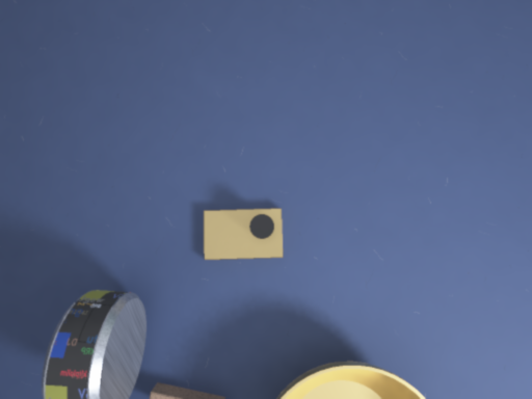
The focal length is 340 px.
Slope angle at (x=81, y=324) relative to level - 41 degrees
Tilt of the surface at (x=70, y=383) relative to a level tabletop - 3 degrees
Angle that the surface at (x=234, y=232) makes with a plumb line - 90 degrees
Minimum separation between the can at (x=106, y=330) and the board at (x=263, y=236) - 57 mm
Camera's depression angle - 84 degrees
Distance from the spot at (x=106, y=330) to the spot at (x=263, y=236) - 124 mm
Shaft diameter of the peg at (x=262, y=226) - 20 mm
